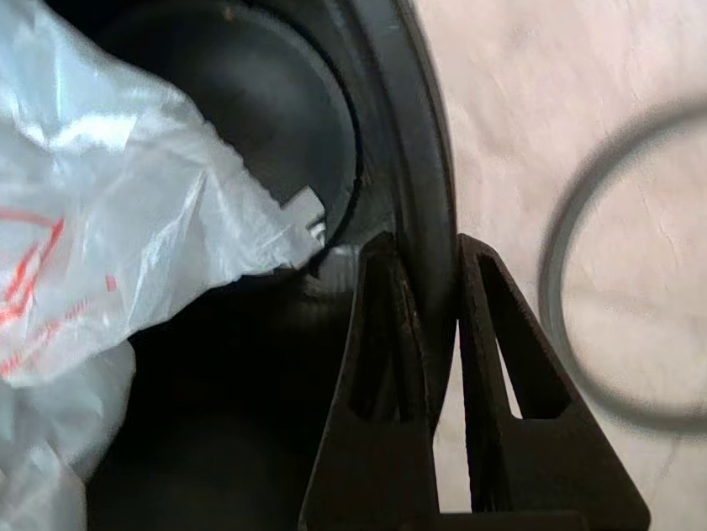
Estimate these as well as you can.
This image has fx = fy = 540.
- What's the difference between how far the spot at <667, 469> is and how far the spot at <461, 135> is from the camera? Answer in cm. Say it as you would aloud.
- seven centimetres
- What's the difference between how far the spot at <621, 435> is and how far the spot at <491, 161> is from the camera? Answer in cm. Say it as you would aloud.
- six centimetres
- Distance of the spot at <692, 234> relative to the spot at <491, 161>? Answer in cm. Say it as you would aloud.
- sixteen centimetres
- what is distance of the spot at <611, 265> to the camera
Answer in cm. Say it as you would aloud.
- thirty-seven centimetres
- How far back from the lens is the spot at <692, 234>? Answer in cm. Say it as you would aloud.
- thirty-six centimetres
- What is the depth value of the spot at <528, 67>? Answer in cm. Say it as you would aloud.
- thirty-four centimetres
